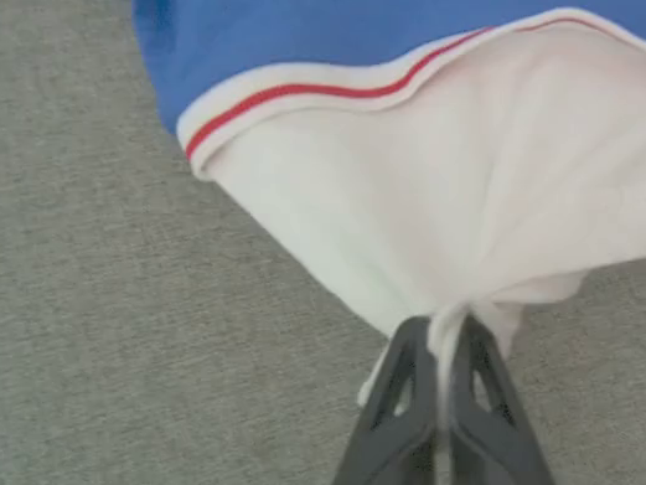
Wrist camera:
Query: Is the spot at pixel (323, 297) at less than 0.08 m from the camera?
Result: No.
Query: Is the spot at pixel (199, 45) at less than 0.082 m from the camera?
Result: No.
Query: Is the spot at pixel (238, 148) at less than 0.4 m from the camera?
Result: Yes.
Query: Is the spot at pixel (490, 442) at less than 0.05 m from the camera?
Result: No.
